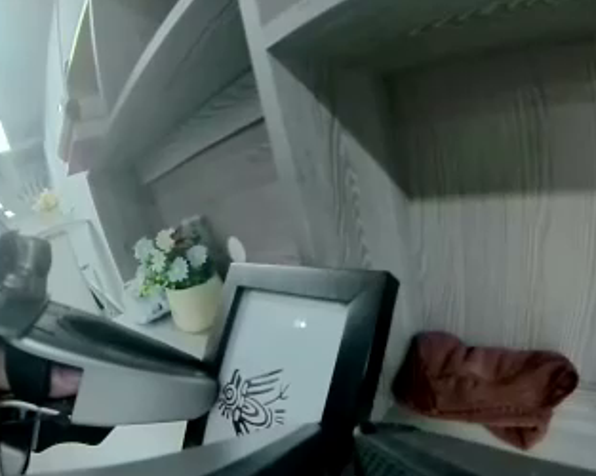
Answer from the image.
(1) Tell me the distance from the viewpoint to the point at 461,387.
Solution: 7.1 inches or so.
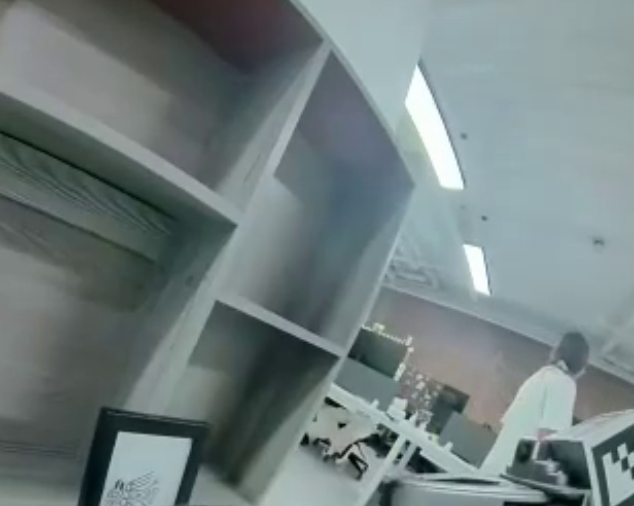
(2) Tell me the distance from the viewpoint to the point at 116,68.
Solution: 11.0 inches or so.
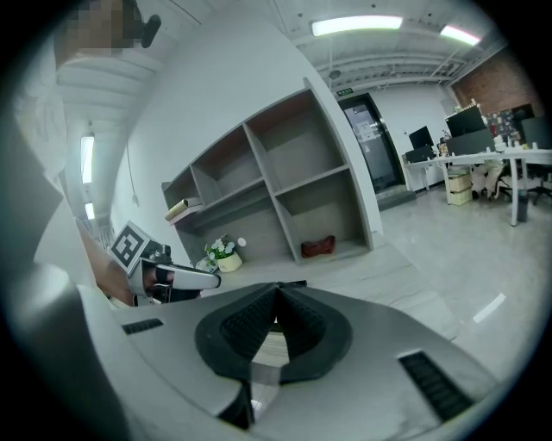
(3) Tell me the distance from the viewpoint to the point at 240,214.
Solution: 25.3 inches or so.
